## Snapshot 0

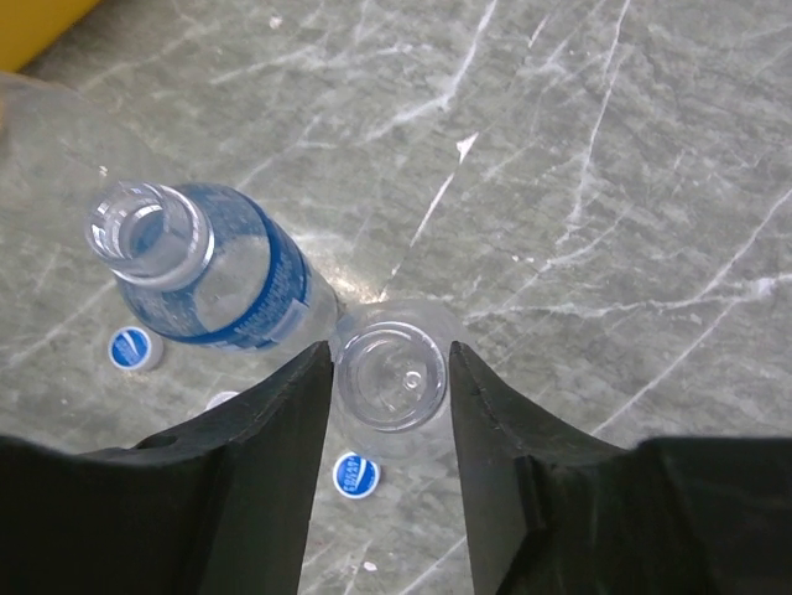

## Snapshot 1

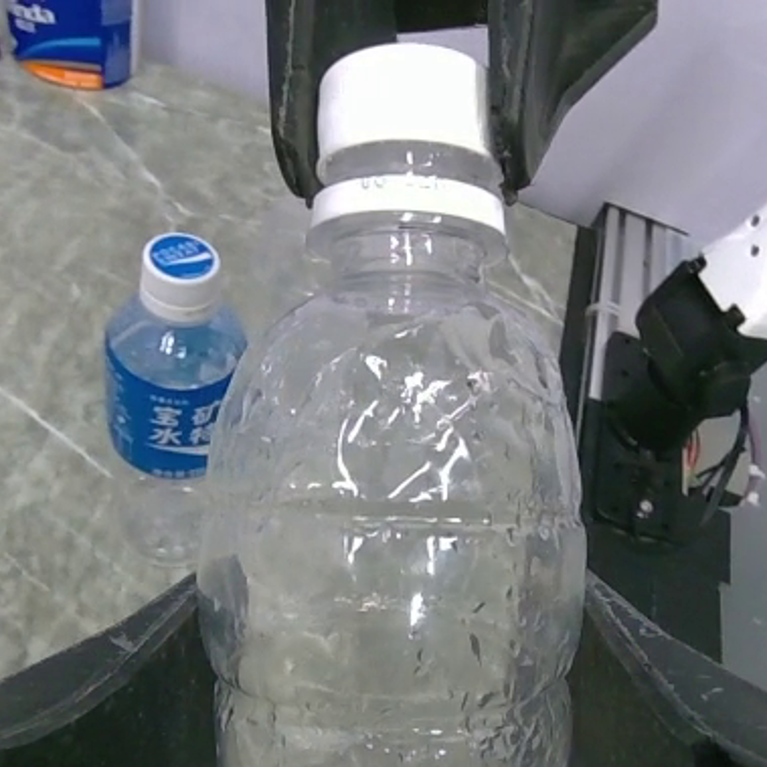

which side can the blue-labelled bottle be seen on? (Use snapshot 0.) Left.
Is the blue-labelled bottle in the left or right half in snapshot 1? Left.
